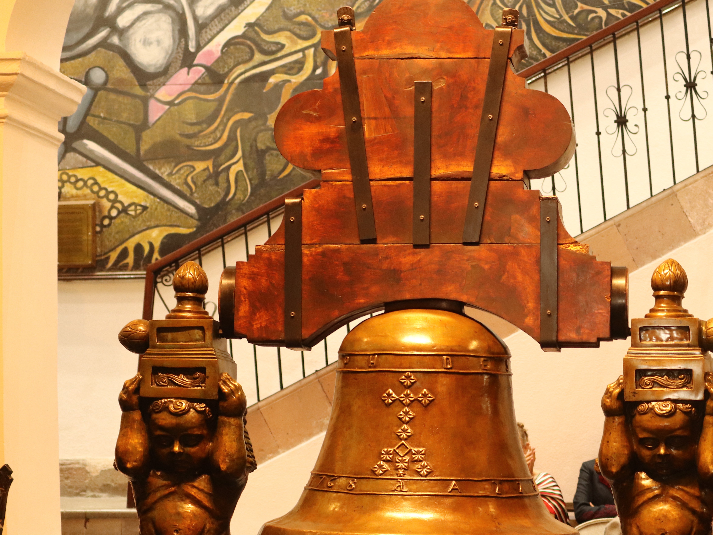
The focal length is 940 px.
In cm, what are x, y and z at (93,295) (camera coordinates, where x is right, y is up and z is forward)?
(-212, -22, 762)

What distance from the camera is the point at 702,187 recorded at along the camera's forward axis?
18.8 feet

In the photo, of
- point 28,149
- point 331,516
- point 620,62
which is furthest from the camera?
point 620,62

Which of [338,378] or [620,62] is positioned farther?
[620,62]

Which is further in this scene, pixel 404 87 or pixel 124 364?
pixel 124 364

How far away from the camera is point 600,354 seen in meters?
5.53

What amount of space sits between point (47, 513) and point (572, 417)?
3.38 m

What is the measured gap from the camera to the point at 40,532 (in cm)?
308

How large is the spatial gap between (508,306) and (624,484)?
43 cm

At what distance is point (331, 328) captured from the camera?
6.55 ft

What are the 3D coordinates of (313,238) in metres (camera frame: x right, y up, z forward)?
(-0.09, 0.06, 1.98)

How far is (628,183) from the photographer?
6.94m

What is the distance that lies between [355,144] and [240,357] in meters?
5.49

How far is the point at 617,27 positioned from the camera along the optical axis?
6623 mm

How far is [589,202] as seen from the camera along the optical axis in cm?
703

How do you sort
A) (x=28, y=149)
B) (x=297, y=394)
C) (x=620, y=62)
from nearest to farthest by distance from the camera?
(x=28, y=149)
(x=297, y=394)
(x=620, y=62)

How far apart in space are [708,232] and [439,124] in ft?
13.5

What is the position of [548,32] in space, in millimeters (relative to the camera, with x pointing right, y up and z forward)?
(1528, 1873, 7528)

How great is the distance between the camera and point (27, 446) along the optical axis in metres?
3.03

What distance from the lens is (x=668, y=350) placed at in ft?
6.06

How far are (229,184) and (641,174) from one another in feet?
10.6

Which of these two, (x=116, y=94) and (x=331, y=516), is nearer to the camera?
(x=331, y=516)

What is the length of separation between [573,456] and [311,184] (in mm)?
2821
